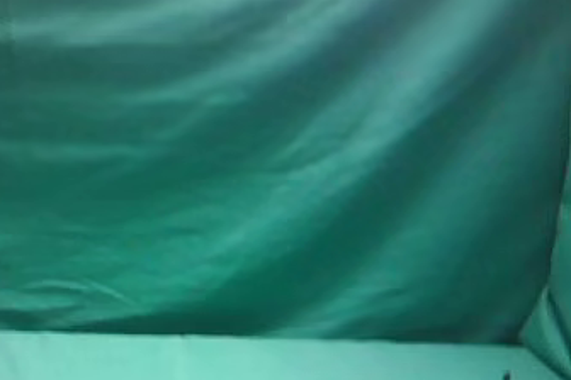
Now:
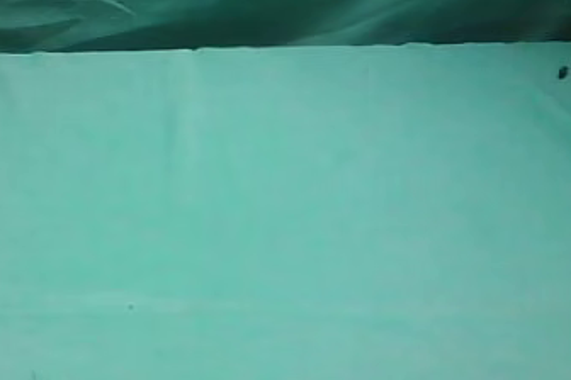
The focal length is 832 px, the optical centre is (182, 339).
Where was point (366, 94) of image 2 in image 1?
out of view
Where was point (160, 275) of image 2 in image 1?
out of view
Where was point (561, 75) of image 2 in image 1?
out of view
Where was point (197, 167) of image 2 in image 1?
out of view
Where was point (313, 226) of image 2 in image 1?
out of view
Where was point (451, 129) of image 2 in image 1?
out of view
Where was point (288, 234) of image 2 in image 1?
out of view
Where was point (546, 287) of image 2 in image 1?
out of view
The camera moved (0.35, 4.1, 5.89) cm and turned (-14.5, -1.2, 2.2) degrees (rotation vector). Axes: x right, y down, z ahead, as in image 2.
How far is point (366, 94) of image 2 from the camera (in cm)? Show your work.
Match in image 1: out of view, so can't triangulate
Estimated depth ≈ 57.2 cm
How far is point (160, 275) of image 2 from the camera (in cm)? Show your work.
Match in image 1: out of view, so can't triangulate
Estimated depth ≈ 41.0 cm
